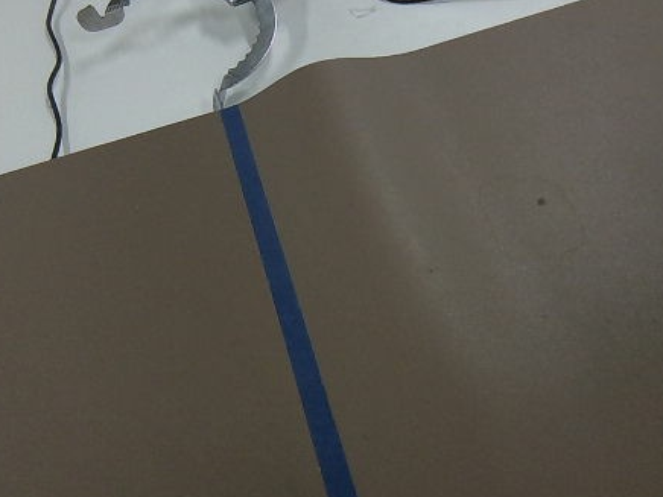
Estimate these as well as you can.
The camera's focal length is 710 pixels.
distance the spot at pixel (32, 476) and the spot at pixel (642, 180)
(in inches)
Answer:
11.0
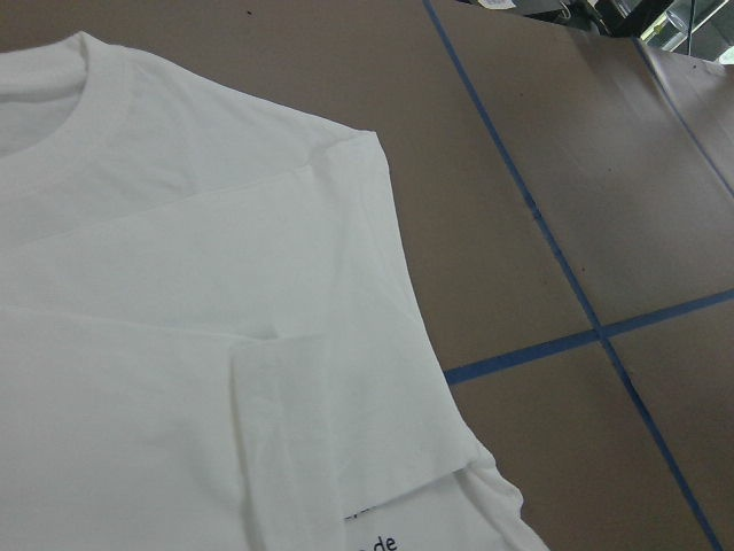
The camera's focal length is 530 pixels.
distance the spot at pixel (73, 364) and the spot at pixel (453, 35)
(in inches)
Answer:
19.3
